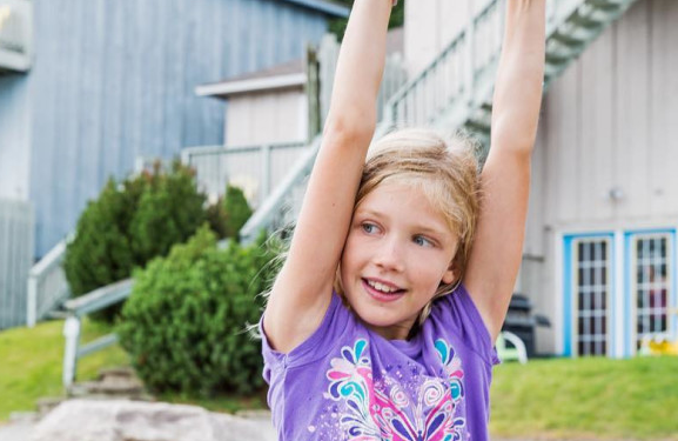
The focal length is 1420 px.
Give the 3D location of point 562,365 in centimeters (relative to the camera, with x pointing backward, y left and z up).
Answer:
(-1415, -222, -143)

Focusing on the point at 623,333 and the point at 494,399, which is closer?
the point at 494,399

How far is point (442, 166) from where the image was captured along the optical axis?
2832mm

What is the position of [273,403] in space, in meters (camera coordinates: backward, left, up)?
(-2.83, 0.13, -0.36)

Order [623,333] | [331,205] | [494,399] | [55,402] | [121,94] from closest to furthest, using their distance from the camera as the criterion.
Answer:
[331,205], [494,399], [55,402], [623,333], [121,94]

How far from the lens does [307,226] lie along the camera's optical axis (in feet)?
8.89

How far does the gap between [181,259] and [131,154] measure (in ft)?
37.6

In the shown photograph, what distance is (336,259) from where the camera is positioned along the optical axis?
2744 millimetres

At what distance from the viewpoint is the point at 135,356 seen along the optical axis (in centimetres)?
1581

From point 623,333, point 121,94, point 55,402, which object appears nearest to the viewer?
point 55,402

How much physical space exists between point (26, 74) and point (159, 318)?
10999 mm

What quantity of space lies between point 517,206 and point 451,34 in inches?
730

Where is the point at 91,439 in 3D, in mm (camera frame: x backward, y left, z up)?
(-8156, 1416, -1248)

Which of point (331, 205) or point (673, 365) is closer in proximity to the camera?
point (331, 205)

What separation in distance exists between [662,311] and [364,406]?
16.6 meters

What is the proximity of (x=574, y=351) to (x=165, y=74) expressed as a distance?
11705mm

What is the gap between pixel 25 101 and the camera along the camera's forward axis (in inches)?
990

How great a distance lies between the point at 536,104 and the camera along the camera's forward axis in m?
2.99

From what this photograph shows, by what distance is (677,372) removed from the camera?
13.3m

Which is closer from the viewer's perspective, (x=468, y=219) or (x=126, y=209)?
(x=468, y=219)

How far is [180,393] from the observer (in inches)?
616

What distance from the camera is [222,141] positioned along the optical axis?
2882cm

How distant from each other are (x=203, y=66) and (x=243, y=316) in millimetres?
14034
